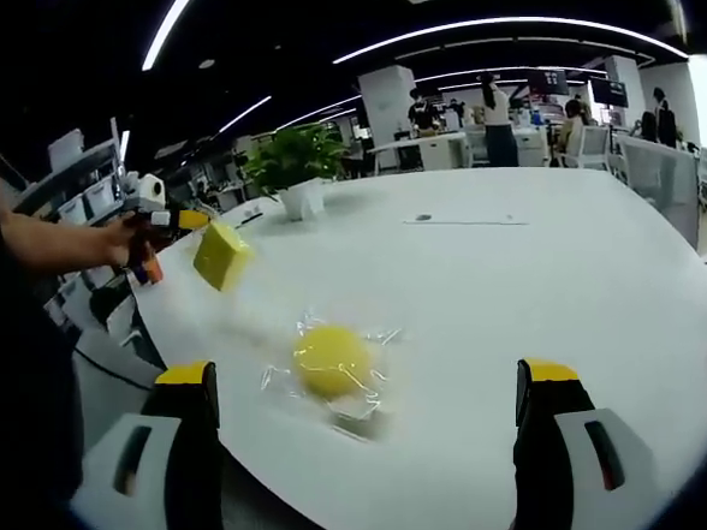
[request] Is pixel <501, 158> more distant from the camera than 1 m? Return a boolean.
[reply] true
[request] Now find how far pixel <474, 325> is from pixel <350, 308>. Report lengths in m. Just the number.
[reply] 0.179
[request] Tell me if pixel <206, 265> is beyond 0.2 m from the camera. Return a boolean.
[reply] true
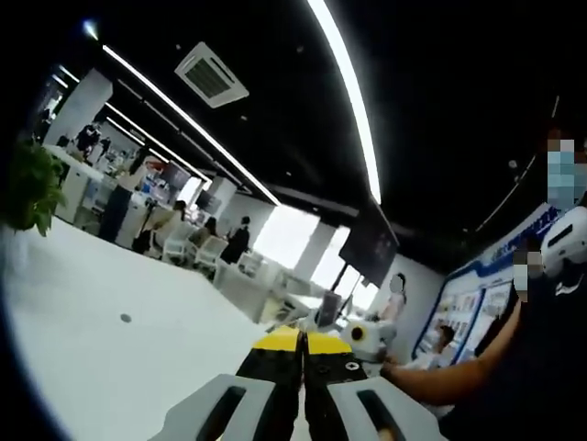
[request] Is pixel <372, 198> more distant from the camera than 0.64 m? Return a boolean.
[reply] true
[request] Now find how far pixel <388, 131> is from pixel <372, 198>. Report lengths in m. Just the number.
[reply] 1.548
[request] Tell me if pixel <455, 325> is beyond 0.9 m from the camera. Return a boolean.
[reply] true
